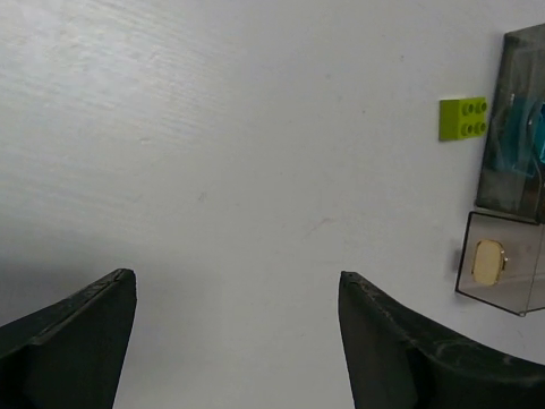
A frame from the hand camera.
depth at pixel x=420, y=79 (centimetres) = 36
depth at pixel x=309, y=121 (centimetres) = 31
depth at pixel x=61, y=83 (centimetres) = 23
